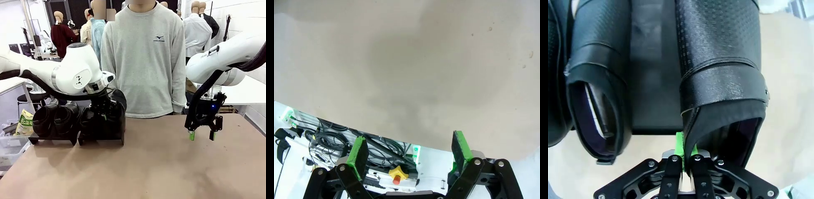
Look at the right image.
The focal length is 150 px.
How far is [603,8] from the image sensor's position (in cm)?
13.4

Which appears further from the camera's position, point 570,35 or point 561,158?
point 561,158

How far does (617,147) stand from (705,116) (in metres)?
0.118

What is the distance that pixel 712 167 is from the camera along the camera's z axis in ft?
0.323

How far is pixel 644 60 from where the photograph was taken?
21.0cm

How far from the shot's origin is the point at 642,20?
18.7 centimetres

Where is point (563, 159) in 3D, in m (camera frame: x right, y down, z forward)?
(-0.321, 0.160, 0.296)

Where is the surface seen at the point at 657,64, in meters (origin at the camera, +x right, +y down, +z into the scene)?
(-0.034, -0.054, 0.214)

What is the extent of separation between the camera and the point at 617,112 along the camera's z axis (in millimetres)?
146

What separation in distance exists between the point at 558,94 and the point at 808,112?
63.9cm

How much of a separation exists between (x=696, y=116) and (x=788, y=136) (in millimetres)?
421

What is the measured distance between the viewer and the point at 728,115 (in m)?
0.090

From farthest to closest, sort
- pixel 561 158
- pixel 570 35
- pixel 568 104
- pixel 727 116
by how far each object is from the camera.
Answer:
pixel 561 158, pixel 570 35, pixel 568 104, pixel 727 116

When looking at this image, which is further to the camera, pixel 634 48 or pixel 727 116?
pixel 634 48

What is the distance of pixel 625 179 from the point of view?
0.084 metres

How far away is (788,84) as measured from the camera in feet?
1.112

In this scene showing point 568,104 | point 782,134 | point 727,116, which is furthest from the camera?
point 782,134

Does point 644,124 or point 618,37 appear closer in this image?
point 618,37

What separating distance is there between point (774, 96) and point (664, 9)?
0.329m

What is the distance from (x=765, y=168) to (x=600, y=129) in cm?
43.4

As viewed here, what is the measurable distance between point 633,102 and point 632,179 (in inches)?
6.31

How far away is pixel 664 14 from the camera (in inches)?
7.37

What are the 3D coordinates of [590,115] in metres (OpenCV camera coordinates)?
(-0.131, 0.021, 0.190)
